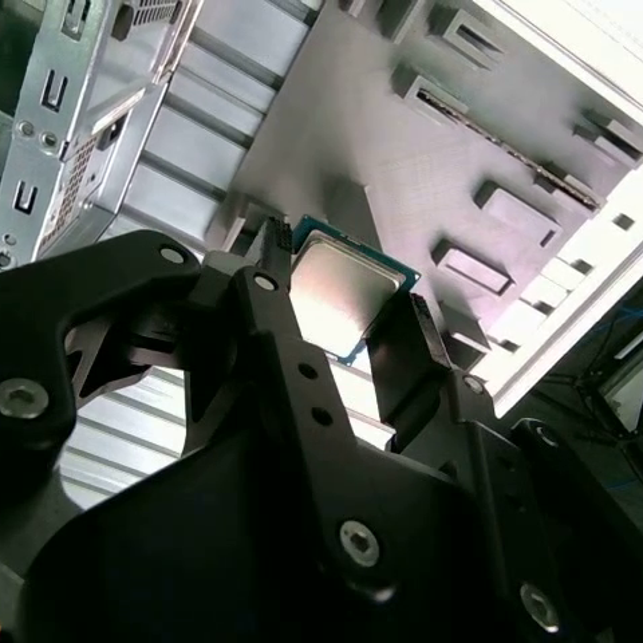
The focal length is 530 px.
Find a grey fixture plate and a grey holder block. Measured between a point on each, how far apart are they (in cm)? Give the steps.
Grey fixture plate: at (338, 126), depth ≈ 32.3 cm
Grey holder block: at (493, 200), depth ≈ 33.6 cm
Difference across the image ≈ 10.8 cm
Depth difference = 33.6 - 32.3 = 1.3 cm
Total distance = √(difference across the image² + depth difference²) = √(10.8² + 1.3²) = 10.9 cm
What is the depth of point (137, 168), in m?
0.34
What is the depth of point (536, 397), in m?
1.47
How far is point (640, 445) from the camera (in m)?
1.14
